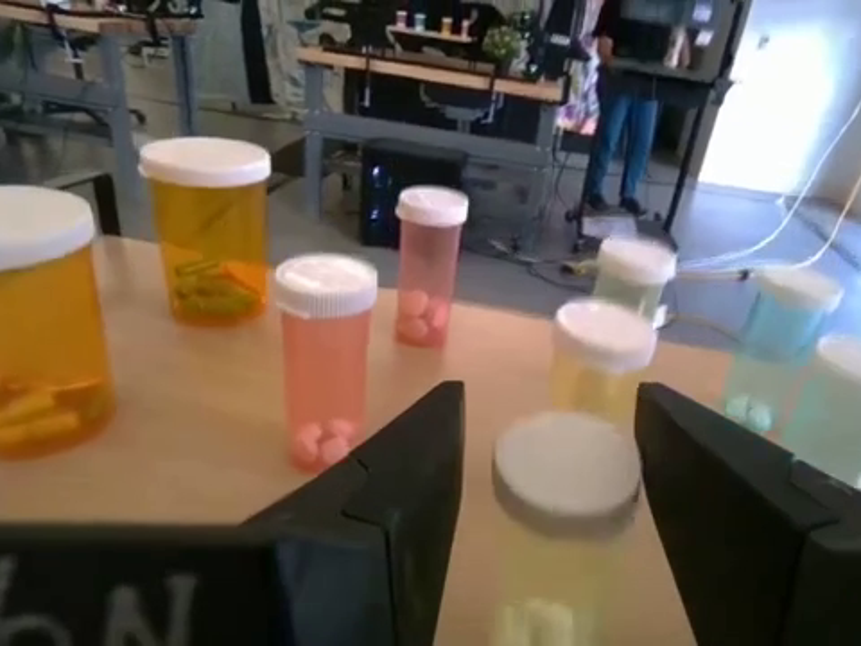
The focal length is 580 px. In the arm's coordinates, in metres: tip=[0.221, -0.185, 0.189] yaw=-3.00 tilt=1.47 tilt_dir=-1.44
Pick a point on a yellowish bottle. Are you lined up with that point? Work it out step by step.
Yellowish bottle: pixel (11, 304)
Spot straight below the gripper: (520, 626)
Offset right in the picture: about -0.133 m
Offset up in the picture: about 0.042 m
Picture right, in the arm's axes = (cos(yaw), sin(yaw)) = (cos(-3.00), sin(-3.00)) = (-0.990, -0.141)
Picture up, in the arm's axes = (-sin(yaw), cos(yaw)) = (0.141, -0.990)
Move = offset right * picture right + offset up * picture up = -0.133 * (-0.990, -0.141) + 0.042 * (0.141, -0.990) = (0.138, -0.023) m
Target = tip + move = (0.221, -0.185) + (0.138, -0.023) = (0.359, -0.208) m
Length of the move = sqrt(0.138^2 + (-0.023)^2) = 0.140 m
Lined up (within 0.02 m)? 0.140 >= 0.02, so no
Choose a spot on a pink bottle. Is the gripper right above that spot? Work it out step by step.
Pink bottle: pixel (433, 205)
Spot straight below the gripper: (520, 626)
Offset right in the picture: about -0.035 m
Offset up in the picture: about 0.130 m
Picture right, in the arm's axes = (cos(yaw), sin(yaw)) = (cos(-3.00), sin(-3.00)) = (-0.990, -0.141)
Picture up, in the arm's axes = (-sin(yaw), cos(yaw)) = (0.141, -0.990)
Move = offset right * picture right + offset up * picture up = -0.035 * (-0.990, -0.141) + 0.130 * (0.141, -0.990) = (0.053, -0.124) m
Target = tip + move = (0.221, -0.185) + (0.053, -0.124) = (0.274, -0.309) m
Length of the move = sqrt(0.053^2 + (-0.124)^2) = 0.135 m
Lined up (within 0.02 m)? 0.135 >= 0.02, so no
